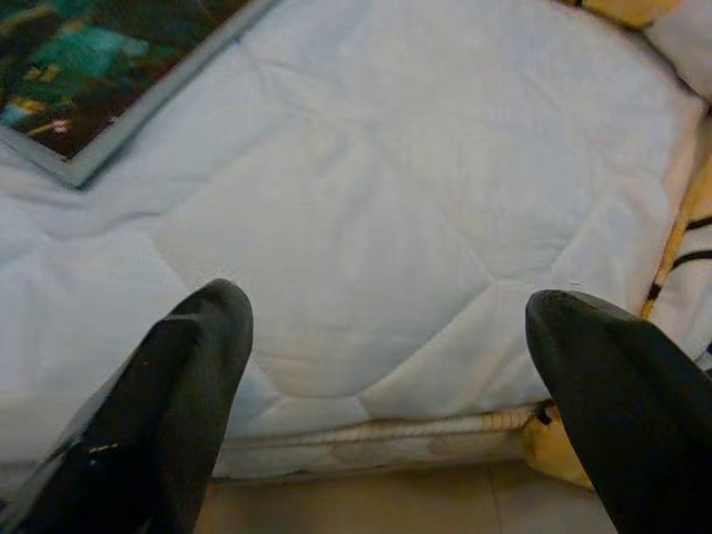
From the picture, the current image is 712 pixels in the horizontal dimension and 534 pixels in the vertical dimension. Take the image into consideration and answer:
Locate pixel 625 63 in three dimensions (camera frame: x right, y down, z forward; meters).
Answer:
(0.188, -0.140, 0.312)

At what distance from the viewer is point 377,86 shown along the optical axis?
235 mm

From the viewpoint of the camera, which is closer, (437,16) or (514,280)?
(514,280)

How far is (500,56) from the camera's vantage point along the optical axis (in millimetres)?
276

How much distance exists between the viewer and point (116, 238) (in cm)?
17.3

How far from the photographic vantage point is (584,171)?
260mm

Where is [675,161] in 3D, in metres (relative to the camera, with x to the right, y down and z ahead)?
(0.202, -0.066, 0.284)

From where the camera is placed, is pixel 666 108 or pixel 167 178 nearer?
pixel 167 178

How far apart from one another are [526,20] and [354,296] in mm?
235

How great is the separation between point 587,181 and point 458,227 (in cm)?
9.5

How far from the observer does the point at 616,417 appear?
0.240ft

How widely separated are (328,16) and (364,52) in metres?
0.028

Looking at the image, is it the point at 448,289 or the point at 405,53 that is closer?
the point at 448,289

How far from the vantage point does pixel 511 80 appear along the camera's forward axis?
27.0 cm

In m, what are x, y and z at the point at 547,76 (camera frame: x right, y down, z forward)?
(0.121, -0.119, 0.283)

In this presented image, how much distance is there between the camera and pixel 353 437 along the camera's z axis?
248mm

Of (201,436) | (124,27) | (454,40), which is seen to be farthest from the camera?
(454,40)

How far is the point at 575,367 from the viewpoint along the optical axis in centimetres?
8.5

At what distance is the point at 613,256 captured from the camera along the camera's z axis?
25.2 cm

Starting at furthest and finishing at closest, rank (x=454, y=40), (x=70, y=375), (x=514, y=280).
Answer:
(x=454, y=40) → (x=514, y=280) → (x=70, y=375)

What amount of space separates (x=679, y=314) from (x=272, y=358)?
8.66 inches

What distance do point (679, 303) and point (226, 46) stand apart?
0.271m

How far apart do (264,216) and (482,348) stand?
0.406 ft
